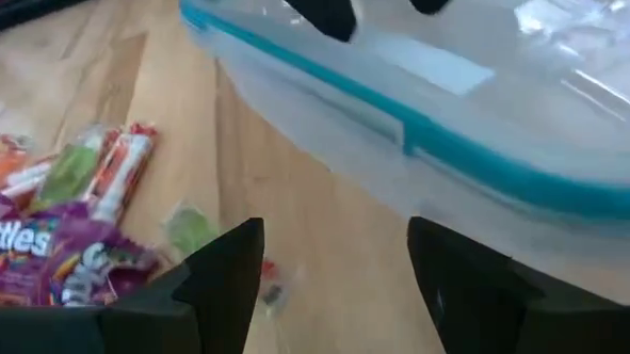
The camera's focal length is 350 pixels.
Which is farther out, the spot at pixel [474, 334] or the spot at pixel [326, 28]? spot at pixel [326, 28]
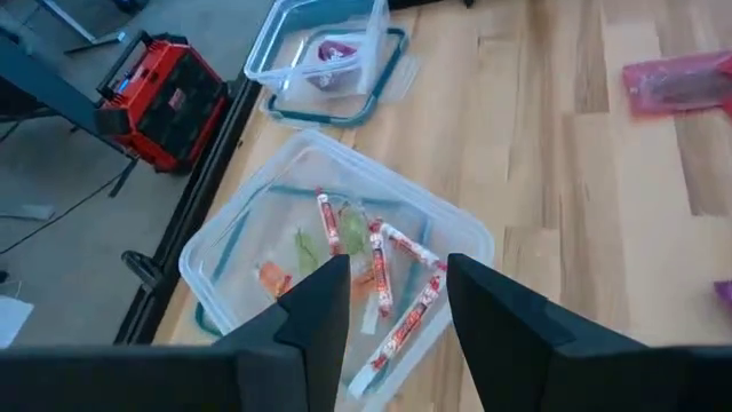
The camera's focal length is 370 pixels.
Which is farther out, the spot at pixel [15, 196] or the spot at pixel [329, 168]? spot at pixel [15, 196]
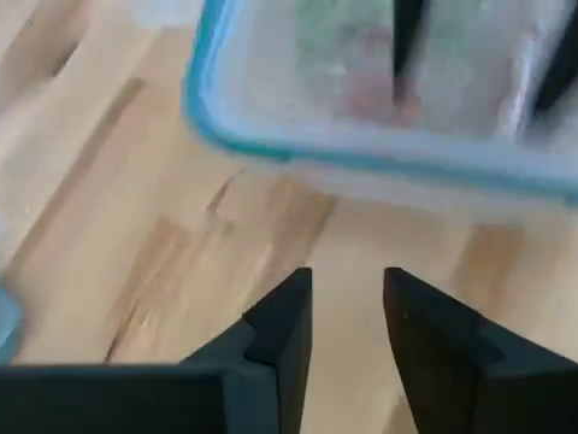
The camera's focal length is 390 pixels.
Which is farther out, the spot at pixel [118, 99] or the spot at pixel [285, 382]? spot at pixel [118, 99]
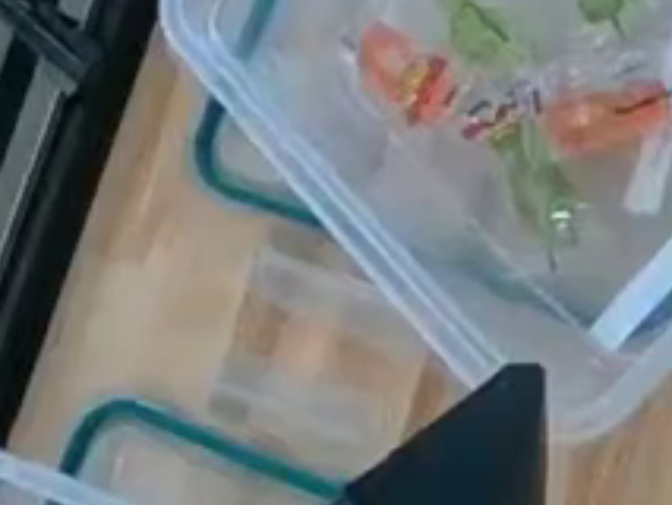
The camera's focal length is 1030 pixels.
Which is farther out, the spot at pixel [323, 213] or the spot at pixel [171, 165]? spot at pixel [171, 165]
